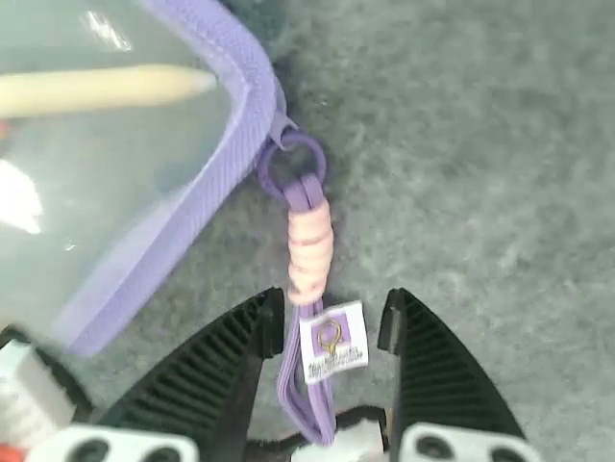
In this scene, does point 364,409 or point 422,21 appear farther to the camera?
point 364,409

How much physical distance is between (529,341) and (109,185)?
191mm

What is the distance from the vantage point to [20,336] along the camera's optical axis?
0.188 m

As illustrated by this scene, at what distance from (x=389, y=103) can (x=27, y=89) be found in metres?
0.110

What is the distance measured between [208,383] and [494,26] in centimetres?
12.5

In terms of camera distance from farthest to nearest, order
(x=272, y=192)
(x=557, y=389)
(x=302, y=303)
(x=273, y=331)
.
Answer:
(x=557, y=389), (x=302, y=303), (x=272, y=192), (x=273, y=331)

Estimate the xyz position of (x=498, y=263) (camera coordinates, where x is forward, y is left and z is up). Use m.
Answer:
(0.177, -0.073, -0.013)

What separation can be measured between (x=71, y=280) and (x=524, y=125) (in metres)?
0.177

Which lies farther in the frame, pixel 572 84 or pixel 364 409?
pixel 364 409

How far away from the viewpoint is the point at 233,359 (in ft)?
0.327

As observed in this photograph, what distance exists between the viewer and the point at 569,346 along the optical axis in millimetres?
206

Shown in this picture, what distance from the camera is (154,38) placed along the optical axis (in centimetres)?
12.7

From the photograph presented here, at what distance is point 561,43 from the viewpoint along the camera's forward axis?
0.132 meters

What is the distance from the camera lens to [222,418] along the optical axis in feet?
0.277

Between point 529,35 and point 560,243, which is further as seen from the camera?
point 560,243

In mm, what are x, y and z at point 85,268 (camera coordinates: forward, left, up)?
(169, 91, -14)

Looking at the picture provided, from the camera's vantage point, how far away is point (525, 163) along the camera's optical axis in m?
0.153

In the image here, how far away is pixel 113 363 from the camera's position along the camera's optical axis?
0.200 metres

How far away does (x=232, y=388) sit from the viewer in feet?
0.298

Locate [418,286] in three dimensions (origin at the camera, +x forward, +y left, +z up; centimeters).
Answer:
(18.2, -4.2, -2.3)

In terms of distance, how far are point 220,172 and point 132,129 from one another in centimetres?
3.1

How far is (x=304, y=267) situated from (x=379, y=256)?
0.031 m

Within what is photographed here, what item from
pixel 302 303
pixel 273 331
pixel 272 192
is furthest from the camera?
pixel 302 303
